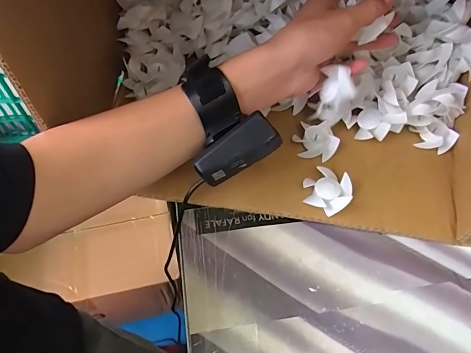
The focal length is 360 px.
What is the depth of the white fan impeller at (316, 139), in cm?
37.5
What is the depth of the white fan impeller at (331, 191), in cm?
34.6
